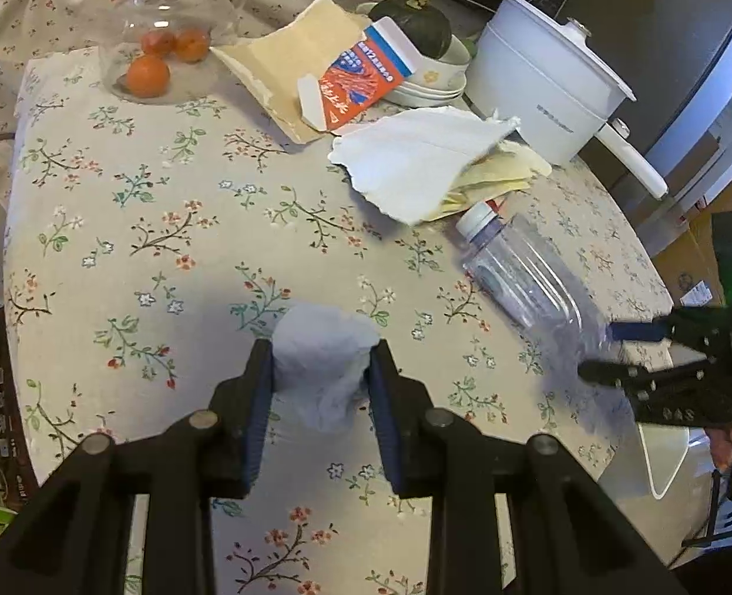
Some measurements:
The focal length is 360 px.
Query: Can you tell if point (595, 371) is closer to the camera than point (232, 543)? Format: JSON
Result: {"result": false}
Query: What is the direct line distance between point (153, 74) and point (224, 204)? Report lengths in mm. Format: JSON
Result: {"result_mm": 151}
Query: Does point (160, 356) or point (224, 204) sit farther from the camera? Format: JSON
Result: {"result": "point (224, 204)"}
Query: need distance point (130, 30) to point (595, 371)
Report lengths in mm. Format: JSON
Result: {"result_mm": 434}
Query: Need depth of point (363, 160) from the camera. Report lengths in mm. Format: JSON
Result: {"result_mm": 268}
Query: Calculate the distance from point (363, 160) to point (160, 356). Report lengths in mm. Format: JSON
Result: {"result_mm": 204}
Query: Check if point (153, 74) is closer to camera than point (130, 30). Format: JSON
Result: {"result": false}
